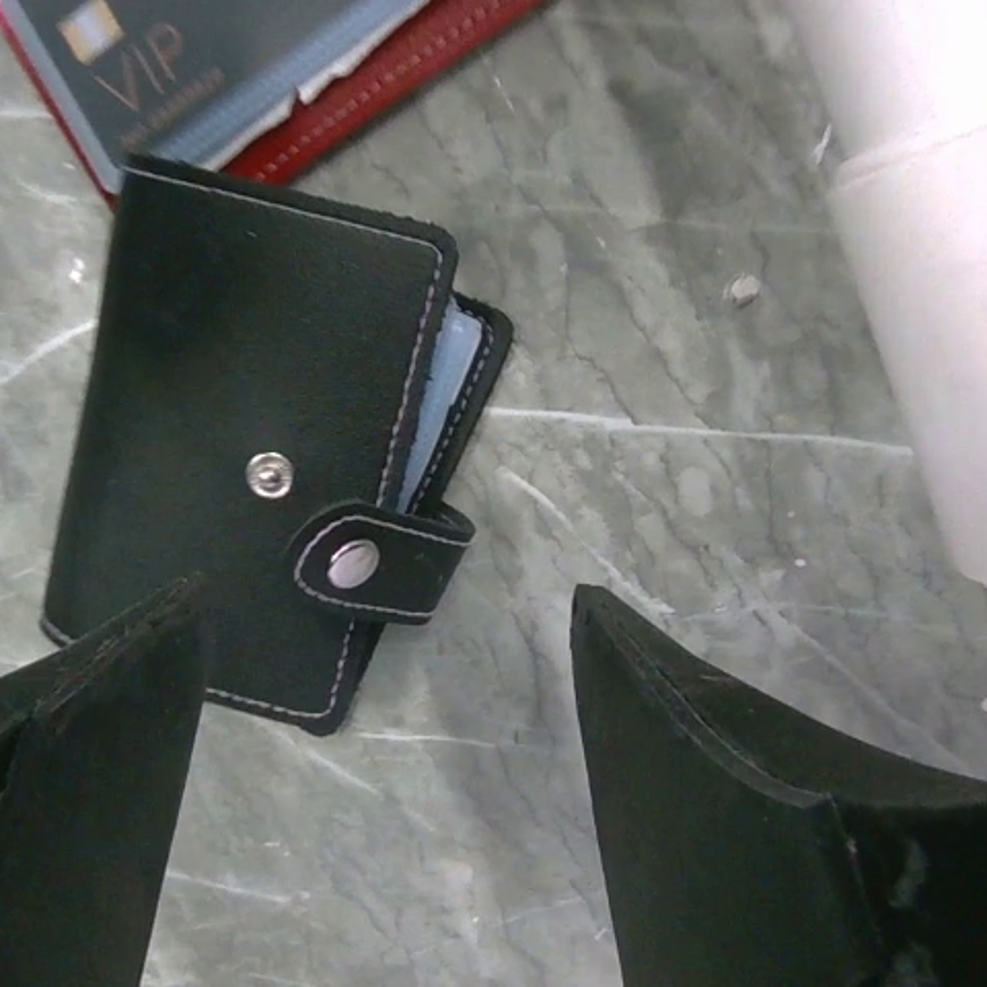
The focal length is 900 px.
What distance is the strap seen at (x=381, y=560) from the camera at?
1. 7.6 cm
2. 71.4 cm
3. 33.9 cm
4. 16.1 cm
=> 4. 16.1 cm
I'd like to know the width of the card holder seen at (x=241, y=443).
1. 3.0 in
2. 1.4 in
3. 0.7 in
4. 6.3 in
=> 1. 3.0 in
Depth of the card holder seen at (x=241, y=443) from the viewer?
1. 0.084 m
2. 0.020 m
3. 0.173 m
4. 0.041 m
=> 3. 0.173 m
